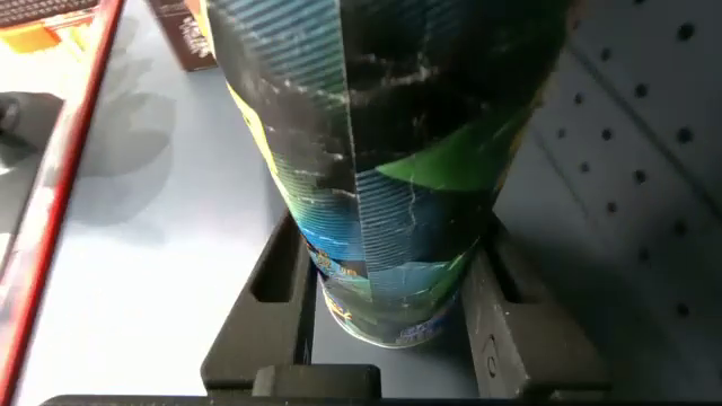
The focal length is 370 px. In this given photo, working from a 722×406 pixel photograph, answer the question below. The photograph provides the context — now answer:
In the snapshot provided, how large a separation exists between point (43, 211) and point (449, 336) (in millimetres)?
254

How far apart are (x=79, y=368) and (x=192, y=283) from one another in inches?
2.52

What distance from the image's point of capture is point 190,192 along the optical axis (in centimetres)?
23.5

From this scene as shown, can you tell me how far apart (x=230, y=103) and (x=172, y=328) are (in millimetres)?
162

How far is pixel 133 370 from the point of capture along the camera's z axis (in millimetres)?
182

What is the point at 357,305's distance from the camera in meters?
0.104

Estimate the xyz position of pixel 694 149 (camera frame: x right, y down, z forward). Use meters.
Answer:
(0.121, -0.020, 0.133)

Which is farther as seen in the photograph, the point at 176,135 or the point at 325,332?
the point at 176,135

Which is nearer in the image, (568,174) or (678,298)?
(678,298)

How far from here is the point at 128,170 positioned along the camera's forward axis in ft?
0.808

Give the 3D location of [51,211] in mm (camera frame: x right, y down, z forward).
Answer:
(-194, 5, 230)

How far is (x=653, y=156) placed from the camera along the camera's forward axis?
150 millimetres

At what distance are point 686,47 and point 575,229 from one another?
3.65 inches

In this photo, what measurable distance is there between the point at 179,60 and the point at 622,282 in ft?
1.059

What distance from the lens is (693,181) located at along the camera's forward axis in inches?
5.31

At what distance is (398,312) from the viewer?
10.4 cm

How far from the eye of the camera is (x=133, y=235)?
22.2 cm

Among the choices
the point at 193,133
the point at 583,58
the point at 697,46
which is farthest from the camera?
the point at 193,133

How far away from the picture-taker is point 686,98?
0.439 ft

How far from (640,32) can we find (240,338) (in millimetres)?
184

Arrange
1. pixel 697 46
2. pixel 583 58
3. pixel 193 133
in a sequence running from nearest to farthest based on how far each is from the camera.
pixel 697 46 < pixel 583 58 < pixel 193 133

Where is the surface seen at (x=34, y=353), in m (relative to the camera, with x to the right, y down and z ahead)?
(-0.168, 0.077, 0.189)

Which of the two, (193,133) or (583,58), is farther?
(193,133)
